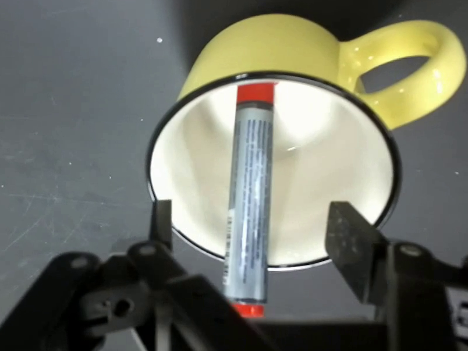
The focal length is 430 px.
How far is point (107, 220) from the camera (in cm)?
32.8
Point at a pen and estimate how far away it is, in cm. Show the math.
Position in the image: (249, 195)
Edge pixels: (229, 198), (270, 200)
Span in pixels = sqrt((270 - 229)**2 + (200 - 198)**2) = 41 px
Physical span ~ 1.7 cm
Depth = focal length * physical span / span in pixels = 430 * 1.7 / 41 = 17.8 cm
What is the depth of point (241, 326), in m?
0.085
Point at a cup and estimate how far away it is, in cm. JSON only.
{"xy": [265, 49], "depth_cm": 16.5}
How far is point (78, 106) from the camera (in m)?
0.270
